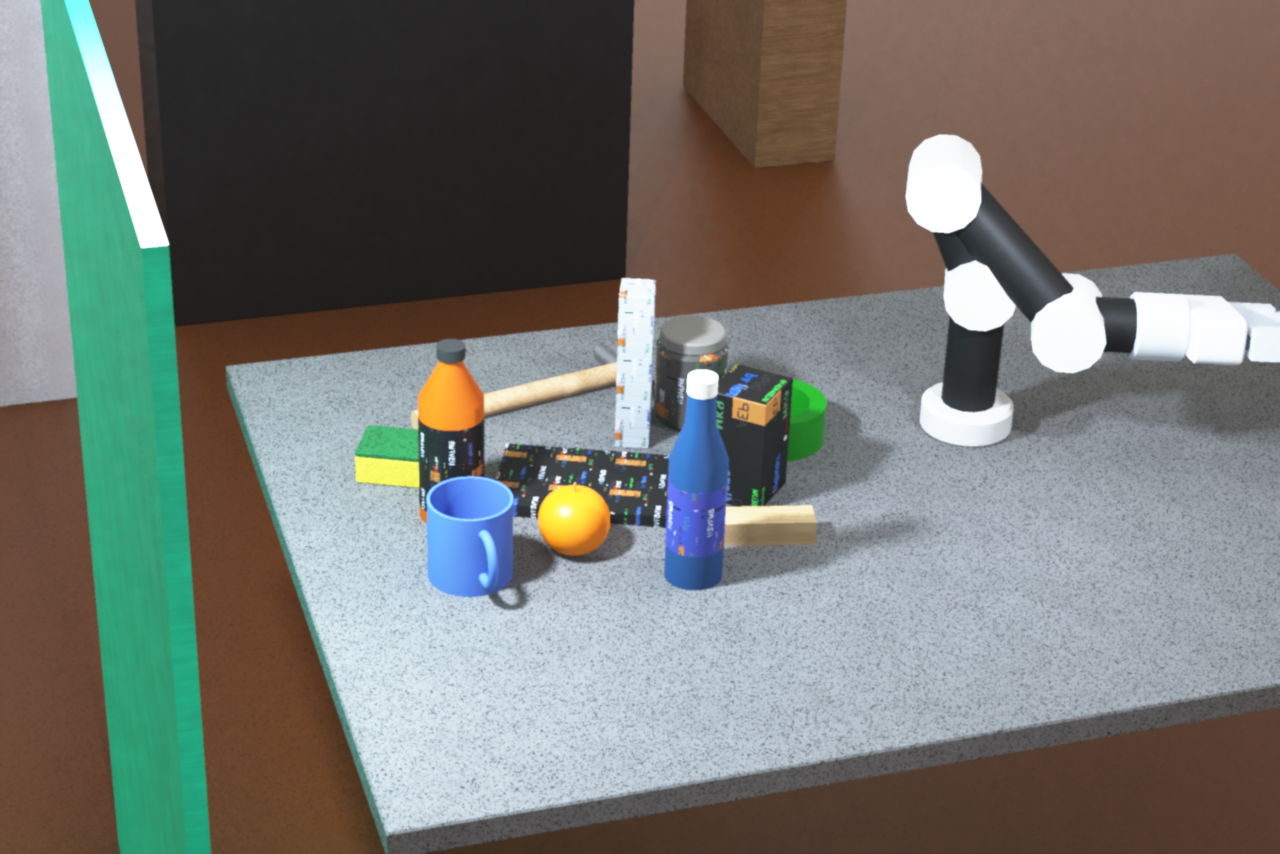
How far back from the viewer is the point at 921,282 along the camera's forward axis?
15.473 ft

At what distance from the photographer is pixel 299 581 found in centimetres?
246.9

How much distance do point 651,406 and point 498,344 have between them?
0.774 feet

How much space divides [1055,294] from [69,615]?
1.69 metres

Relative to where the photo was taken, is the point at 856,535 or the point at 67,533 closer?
the point at 856,535

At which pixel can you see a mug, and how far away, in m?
[470,536], 2.415 m

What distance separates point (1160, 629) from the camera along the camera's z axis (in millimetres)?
2438

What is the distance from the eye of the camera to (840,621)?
7.980ft

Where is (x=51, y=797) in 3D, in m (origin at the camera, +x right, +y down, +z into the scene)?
(-0.786, 0.495, 3.236)

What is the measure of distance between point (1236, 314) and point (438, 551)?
2.980 ft

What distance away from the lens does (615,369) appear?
111.87 inches

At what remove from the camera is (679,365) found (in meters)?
2.72

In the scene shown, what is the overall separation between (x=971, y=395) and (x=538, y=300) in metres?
1.95

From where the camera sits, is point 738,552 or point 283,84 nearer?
point 738,552

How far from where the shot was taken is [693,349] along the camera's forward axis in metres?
2.71

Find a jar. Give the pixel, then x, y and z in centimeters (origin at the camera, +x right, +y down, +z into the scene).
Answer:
(682, 357), at (4.8, -7.8, 271.6)

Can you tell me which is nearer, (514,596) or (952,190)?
(514,596)

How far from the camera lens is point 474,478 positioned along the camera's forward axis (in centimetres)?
247.9

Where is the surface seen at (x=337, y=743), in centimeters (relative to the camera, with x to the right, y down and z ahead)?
(-42.0, 43.9, 336.0)
